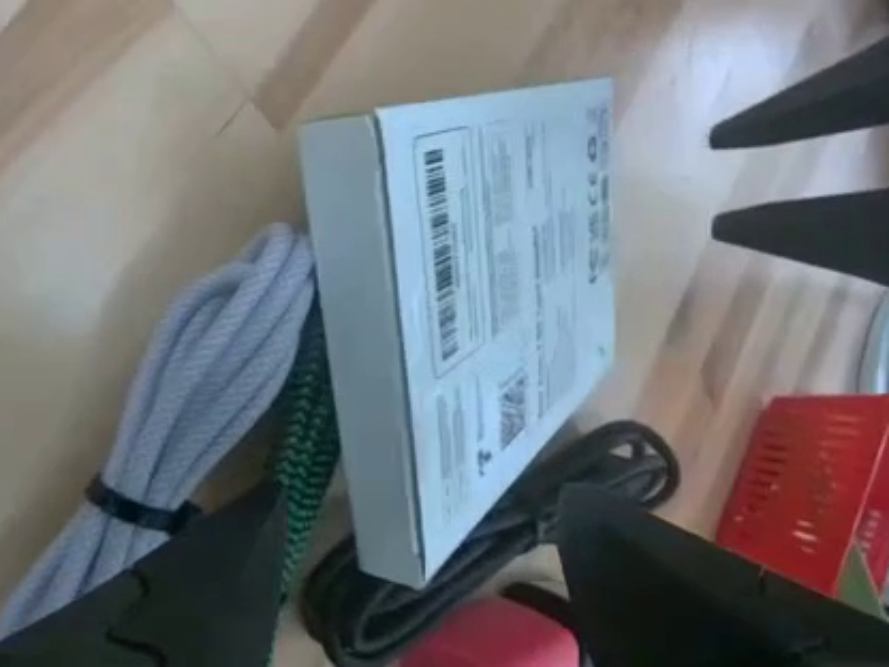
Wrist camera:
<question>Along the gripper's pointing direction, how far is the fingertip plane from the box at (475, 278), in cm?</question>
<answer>3 cm</answer>
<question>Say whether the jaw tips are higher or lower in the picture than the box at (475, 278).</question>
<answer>Lower</answer>
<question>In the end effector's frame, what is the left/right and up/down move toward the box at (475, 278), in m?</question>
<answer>Right: 0.01 m; up: 0.03 m</answer>
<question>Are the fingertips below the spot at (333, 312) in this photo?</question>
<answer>Yes</answer>
